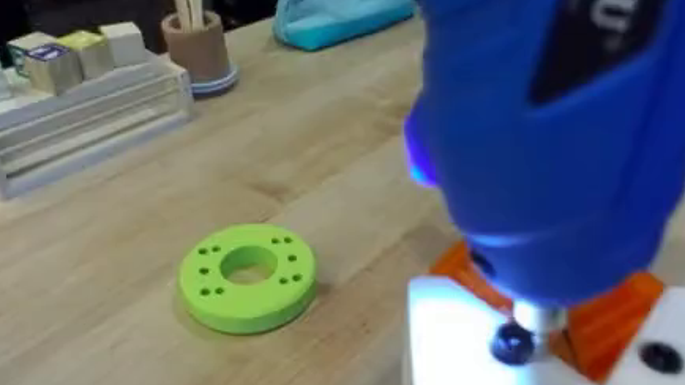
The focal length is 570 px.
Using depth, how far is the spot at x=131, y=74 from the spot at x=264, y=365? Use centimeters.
31.9 centimeters
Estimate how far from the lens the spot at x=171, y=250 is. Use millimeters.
423 millimeters
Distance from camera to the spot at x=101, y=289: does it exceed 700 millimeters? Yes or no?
no
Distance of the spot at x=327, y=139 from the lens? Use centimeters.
55.0 centimeters
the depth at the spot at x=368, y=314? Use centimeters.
37.4 centimeters
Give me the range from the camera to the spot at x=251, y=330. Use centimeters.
35.7 centimeters
